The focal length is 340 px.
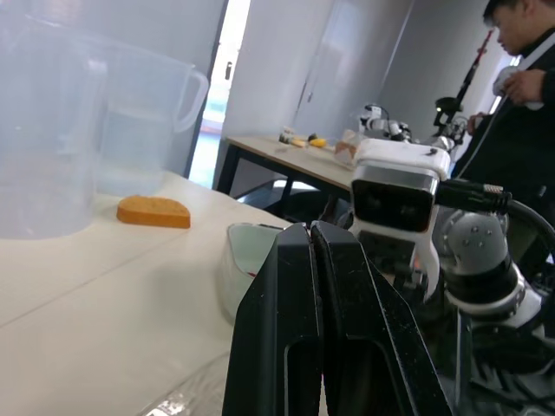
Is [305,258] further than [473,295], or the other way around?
[473,295]

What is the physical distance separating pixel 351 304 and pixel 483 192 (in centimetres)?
13.6

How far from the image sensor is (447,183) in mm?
166

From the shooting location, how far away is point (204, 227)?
0.61 metres

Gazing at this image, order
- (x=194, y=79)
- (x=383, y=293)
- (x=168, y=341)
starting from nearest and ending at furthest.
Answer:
(x=383, y=293), (x=168, y=341), (x=194, y=79)

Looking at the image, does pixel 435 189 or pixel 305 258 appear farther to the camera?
pixel 435 189

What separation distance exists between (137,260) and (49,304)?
0.416 ft

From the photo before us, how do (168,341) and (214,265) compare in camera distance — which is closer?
(168,341)

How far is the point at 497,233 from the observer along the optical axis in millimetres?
261

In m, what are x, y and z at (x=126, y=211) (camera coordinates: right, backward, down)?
(-0.237, -0.535, 0.006)

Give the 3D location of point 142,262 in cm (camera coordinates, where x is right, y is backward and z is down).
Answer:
(-18.1, -45.7, 7.4)

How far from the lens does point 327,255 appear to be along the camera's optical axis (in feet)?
0.24

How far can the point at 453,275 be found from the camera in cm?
28.6

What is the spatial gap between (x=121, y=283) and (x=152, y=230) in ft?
0.51

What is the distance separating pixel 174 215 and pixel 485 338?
459mm

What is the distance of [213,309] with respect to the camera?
409mm

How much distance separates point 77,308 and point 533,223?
15.42 inches

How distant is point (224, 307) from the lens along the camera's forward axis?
418mm

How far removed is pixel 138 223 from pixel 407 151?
474 mm

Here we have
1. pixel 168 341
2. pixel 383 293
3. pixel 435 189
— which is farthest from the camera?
pixel 168 341

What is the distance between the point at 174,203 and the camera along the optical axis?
612 mm

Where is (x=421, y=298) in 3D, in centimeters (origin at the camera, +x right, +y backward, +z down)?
(8.4, -19.7, 5.3)

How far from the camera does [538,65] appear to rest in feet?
3.04
